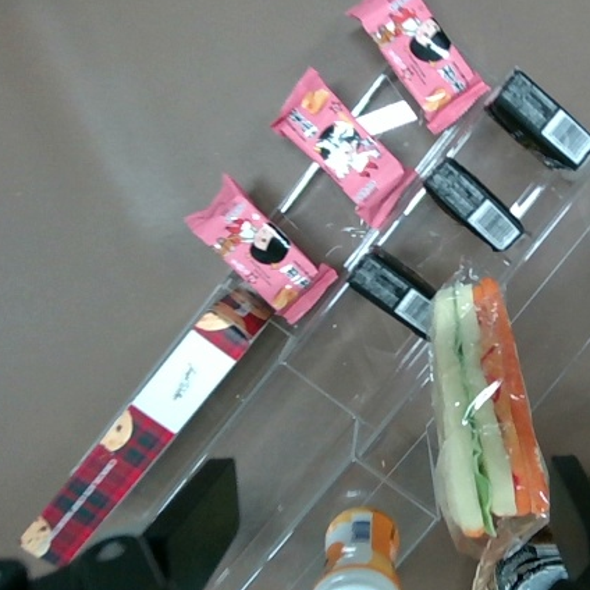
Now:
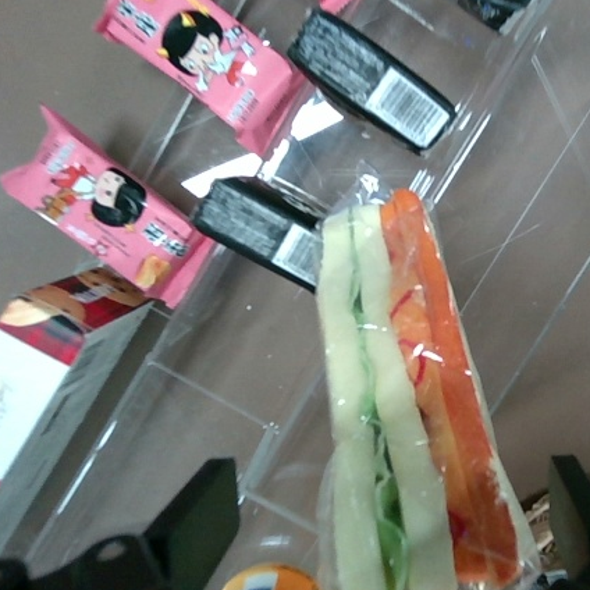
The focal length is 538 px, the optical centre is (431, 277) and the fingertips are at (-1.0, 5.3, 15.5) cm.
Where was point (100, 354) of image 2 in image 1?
[244, 352]
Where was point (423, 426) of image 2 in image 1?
[499, 426]
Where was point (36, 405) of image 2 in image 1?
[209, 385]
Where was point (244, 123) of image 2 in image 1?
[365, 202]
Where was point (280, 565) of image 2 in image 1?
[373, 508]
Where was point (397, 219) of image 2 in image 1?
[484, 297]
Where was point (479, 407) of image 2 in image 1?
[529, 418]
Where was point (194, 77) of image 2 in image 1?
[336, 168]
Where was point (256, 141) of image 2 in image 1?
[370, 214]
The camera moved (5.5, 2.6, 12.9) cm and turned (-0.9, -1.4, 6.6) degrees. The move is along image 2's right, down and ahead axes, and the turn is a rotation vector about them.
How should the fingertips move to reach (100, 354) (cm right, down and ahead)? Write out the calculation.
Match in image 1: (244, 352)
Lens distortion: small
Corrected for the turn = (244, 352) rotated by (0.9, 1.4, -6.6) degrees = (268, 363)
Disparity in x = 268 - 100 = 168 px
Pixels from centre = 268 - 431 = -163 px
Depth = (focal length × move right - pixels from centre × move ahead) / disparity = (538 × 5.5 - (-163) × 12.9) / 168 = (2959 - (-2102.7)) / 168 = 5061.7 / 168 = 30.1 cm
Right of the camera ≈ -18.7 cm
Down from the camera ≈ 4.3 cm
From the fingertips = (right, down, depth) - fingertips = (-18.7, 4.3, 30.1) - (-1.0, 5.3, 15.5) = (-17.7, -1.0, 14.6) cm
Between the fingers? no
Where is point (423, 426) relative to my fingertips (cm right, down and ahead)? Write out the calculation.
Match in image 1: (499, 426)
Lens distortion: small
Corrected for the turn = (499, 426) rotated by (0.9, 1.4, -6.6) degrees = (528, 408)
Disparity in x = 528 - 423 = 105 px
Pixels from centre = 528 - 431 = 97 px
Depth = (focal length × move right - pixels from centre × move ahead) / disparity = (538 × 5.5 - 97 × 12.9) / 105 = (2959 - 1251.3) / 105 = 1707.7 / 105 = 16.3 cm
Right of the camera = (x - centre x) × depth / focal length = (423 - 431) × 16.3 / 538 = -0.2 cm
Down from the camera = (y - centre y) × depth / focal length = (426 - 277) × 16.3 / 538 = 4.5 cm
From the fingertips = (right, down, depth) - fingertips = (-0.2, 4.5, 16.3) - (-1.0, 5.3, 15.5) = (0.8, -0.8, 0.8) cm
Between the fingers? maybe
